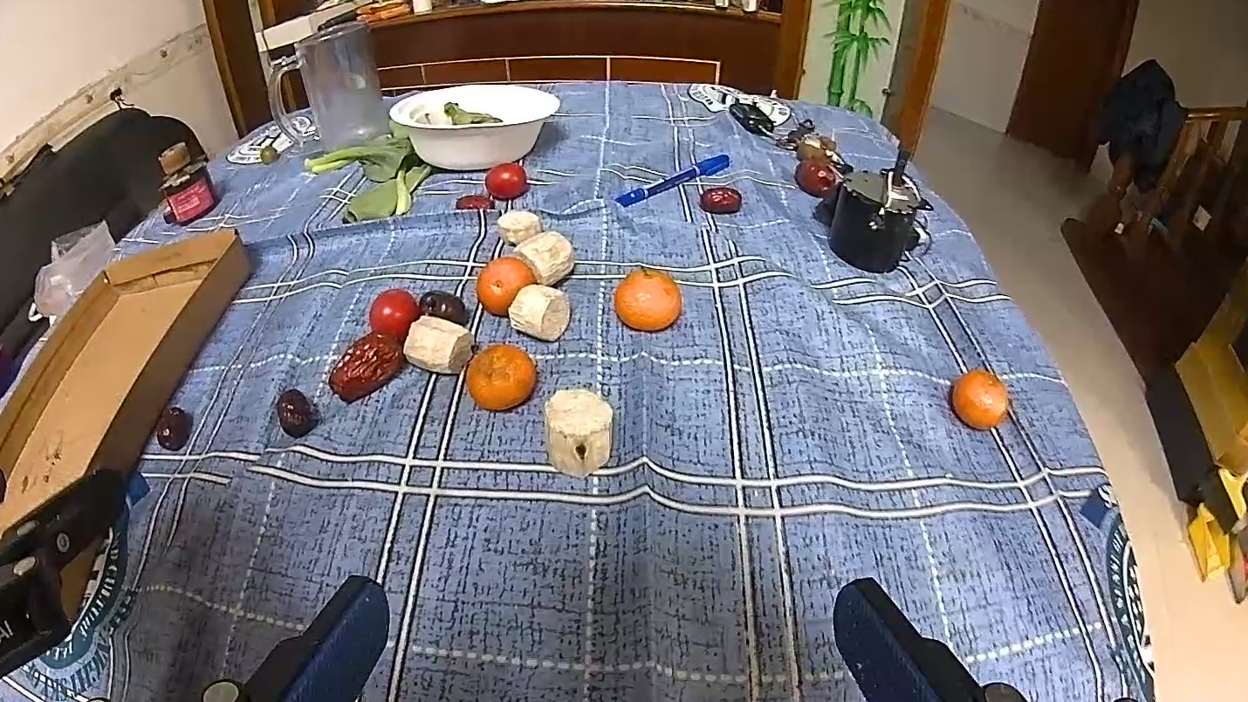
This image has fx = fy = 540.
<question>For my depth test, please say which of the beige cylindrical chunk at (578, 418) and the white bowl is the farther object.</question>
<answer>the white bowl</answer>
<question>How wide do my fingers need to spread to hold the beige cylindrical chunk at (578, 418) in millimeters?</question>
<answer>27mm</answer>
<question>Tell me which of the blue marker and the orange at (646, 296) sits nearer to the lens.</question>
<answer>the orange</answer>
<question>So how far is the orange at (646, 296) from the beige cylindrical chunk at (578, 418) in millimeters?</question>
<answer>89mm</answer>
<question>will need to grip the orange at (646, 296), how wide is it
Give it in millimeters.</question>
<answer>36mm</answer>
<question>How far is the blue marker at (718, 162) away from the white bowl at (496, 142) in millimeters?</question>
<answer>192mm</answer>
